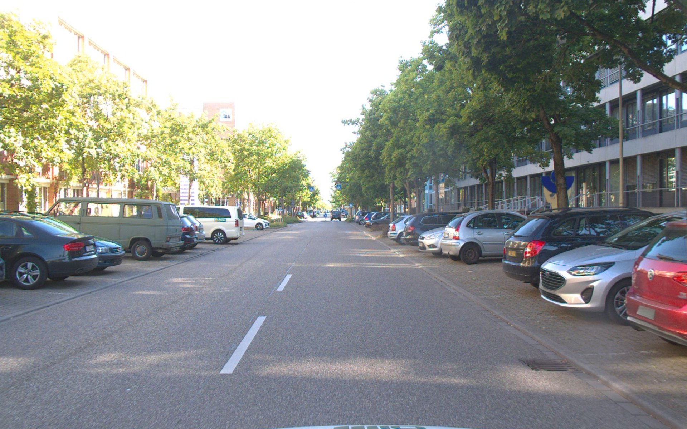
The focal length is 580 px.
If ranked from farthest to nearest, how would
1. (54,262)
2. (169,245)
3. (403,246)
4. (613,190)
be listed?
1. (613,190)
2. (403,246)
3. (169,245)
4. (54,262)

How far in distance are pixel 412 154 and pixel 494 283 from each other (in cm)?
1893

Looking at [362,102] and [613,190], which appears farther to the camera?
[362,102]

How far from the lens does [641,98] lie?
3522 cm

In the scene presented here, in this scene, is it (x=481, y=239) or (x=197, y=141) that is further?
(x=197, y=141)

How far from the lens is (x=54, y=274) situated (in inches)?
470

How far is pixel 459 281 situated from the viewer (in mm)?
12856

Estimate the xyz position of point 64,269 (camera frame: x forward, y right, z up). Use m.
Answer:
(11.95, -5.89, -1.15)

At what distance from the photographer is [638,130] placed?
33331 mm

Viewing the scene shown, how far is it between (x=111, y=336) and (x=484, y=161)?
31245 millimetres

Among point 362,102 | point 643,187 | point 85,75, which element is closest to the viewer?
point 85,75

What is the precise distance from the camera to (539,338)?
7.28m

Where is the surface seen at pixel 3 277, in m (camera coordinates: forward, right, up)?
(10.49, -6.27, -1.16)

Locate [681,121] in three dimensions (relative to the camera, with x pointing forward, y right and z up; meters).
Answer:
(31.03, 17.86, 4.61)

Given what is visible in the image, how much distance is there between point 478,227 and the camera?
1721 centimetres

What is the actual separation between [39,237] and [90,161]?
21567mm

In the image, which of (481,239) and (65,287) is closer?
(65,287)

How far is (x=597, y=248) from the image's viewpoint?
26.6 feet

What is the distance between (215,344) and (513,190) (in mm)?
56559

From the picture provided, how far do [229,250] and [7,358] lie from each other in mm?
17435

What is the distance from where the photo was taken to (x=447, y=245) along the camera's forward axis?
17.6 metres

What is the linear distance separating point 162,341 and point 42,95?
1808 cm

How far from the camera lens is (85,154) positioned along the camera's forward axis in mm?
28048
